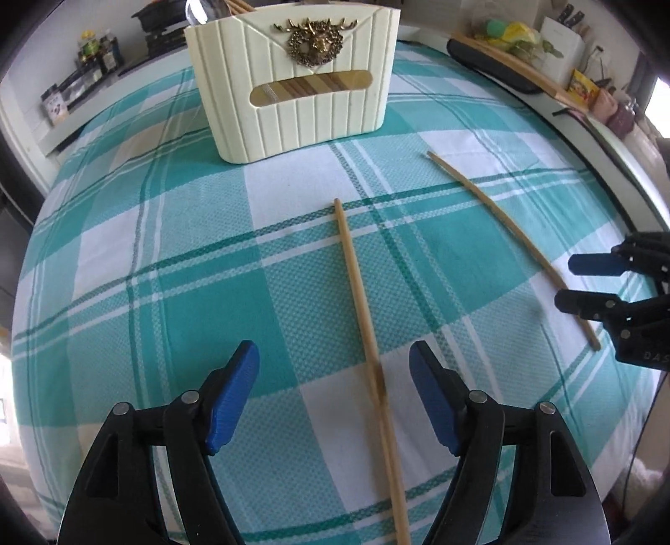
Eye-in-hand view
the cream utensil holder near (x=293, y=113) vs the spot at pixel (x=271, y=306), which is further away
Answer: cream utensil holder near (x=293, y=113)
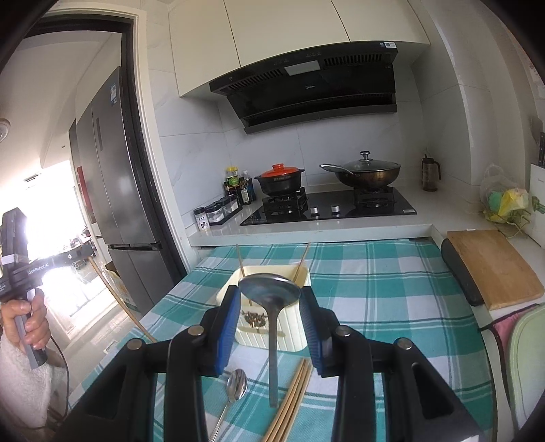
the small spoon near (x=237, y=381) vs the teal checked cloth near (x=375, y=289), which is further away
Answer: teal checked cloth
